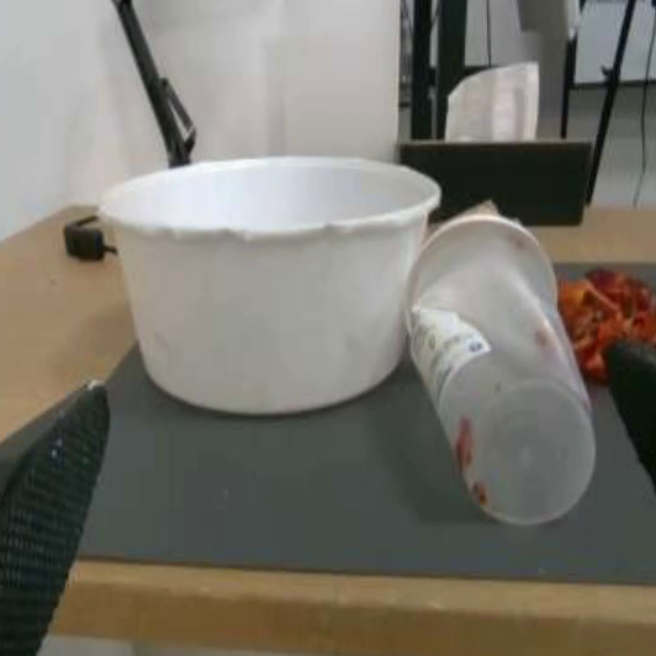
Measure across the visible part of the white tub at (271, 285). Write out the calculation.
Actual size ≈ 16.4 cm
Opposite edges: (129, 295), (406, 276)
Apparent size = √((406 − 129)² + (295 − 276)²) = 278 px
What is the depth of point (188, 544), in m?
0.26
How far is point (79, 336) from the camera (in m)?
0.48
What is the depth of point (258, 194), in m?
0.51
